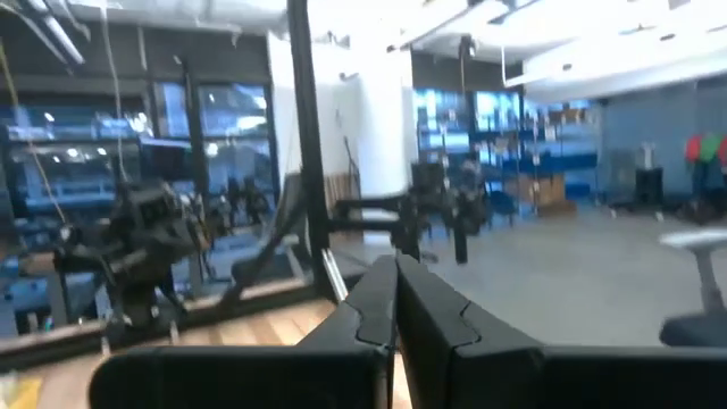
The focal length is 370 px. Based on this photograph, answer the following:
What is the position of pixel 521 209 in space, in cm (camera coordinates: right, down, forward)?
(205.9, 2.0, 485.8)

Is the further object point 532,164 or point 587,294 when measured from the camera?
point 532,164

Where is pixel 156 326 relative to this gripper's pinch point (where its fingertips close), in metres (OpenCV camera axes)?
(-0.403, 0.202, 0.572)

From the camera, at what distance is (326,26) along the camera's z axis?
12.315ft

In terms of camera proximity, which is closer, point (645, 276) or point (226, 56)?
point (645, 276)

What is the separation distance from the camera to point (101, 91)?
353.8 cm

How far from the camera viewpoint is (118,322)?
678 mm

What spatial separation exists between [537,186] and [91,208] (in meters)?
5.123

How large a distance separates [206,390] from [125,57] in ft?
14.861

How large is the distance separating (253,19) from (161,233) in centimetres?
382.2

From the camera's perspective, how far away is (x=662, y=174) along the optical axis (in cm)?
413.5

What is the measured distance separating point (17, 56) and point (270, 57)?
2.242 meters

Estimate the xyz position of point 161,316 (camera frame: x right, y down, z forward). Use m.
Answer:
(-0.392, 0.207, 0.699)

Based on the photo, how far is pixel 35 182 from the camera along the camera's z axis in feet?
11.133

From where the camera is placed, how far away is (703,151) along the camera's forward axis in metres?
3.845

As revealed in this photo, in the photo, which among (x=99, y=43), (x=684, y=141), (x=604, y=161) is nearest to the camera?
(x=99, y=43)

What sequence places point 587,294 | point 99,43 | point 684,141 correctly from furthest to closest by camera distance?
point 684,141 → point 99,43 → point 587,294

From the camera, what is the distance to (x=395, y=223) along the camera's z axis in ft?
3.176

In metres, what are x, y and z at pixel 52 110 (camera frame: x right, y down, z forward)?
(-2.950, -0.916, 3.419)

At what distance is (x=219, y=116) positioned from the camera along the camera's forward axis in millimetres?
3932

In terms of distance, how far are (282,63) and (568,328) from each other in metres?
3.646

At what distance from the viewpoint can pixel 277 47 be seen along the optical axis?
4011 millimetres

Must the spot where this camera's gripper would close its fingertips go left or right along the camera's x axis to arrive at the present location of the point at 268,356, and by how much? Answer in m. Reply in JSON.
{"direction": "left", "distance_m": 0.019}

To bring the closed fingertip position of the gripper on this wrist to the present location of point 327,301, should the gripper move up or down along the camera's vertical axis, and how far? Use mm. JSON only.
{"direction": "down", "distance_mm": 194}

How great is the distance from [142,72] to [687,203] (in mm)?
5900

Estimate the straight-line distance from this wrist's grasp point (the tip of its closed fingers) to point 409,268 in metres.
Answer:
0.015

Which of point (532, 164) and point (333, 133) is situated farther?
point (532, 164)
